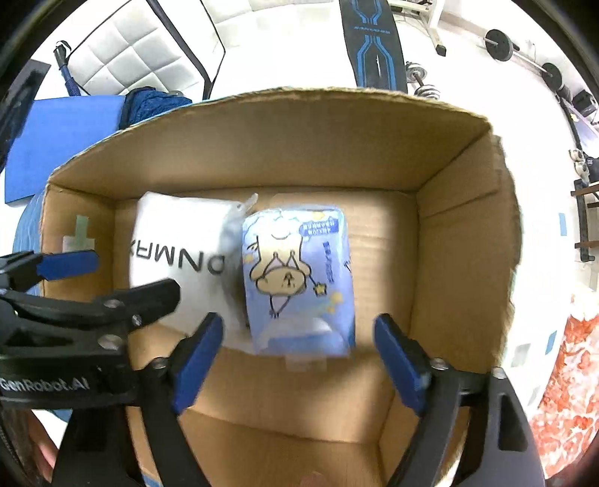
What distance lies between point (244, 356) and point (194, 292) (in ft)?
0.282

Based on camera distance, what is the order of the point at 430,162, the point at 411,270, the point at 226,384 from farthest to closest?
the point at 226,384 > the point at 411,270 > the point at 430,162

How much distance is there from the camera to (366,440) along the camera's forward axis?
16.6 cm

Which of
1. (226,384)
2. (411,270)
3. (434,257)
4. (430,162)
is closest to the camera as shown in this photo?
(430,162)

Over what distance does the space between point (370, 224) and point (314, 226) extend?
0.178 ft

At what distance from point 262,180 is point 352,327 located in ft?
0.391

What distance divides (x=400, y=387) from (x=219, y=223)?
0.131 meters

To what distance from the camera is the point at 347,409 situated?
0.557 feet

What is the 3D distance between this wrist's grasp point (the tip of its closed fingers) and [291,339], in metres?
0.019

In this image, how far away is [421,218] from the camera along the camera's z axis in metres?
0.154

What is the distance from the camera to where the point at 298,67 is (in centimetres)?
48.8

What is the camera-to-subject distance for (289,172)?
5.77 inches

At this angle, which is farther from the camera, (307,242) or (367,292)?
(367,292)

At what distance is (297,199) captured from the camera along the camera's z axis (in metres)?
0.175

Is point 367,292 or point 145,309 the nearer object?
point 145,309

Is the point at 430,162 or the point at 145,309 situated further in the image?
the point at 430,162

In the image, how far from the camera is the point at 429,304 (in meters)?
0.133

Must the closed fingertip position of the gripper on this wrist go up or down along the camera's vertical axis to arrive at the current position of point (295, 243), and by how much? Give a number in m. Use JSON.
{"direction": "up", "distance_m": 0.043}

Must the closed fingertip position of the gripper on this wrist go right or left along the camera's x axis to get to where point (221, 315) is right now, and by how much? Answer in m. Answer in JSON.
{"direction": "left", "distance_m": 0.051}

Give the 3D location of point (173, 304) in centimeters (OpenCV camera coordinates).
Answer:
(-6.2, 2.5, 10.1)

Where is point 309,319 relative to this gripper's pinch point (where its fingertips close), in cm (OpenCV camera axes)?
(0.6, 0.2, 0.6)

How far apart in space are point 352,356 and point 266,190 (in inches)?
5.89

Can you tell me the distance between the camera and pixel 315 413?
17.5 cm

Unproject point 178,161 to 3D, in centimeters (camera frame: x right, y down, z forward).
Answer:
(-7.7, -6.0, 12.6)

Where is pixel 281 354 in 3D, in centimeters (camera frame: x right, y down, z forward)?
(-1.1, 6.4, 13.8)

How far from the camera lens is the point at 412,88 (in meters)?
0.773

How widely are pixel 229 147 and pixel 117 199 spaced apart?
19.4cm
